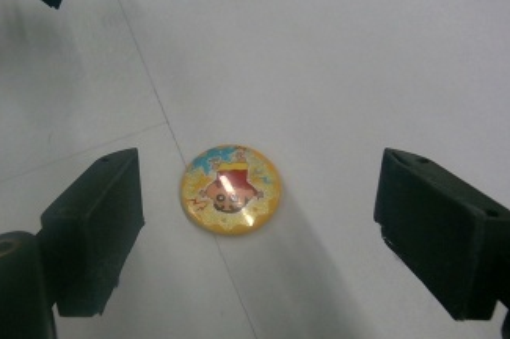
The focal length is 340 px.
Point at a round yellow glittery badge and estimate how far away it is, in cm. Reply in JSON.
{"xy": [229, 185], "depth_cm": 14.7}
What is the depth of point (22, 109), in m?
0.182
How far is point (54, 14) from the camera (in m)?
0.222
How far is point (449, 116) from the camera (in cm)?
17.0
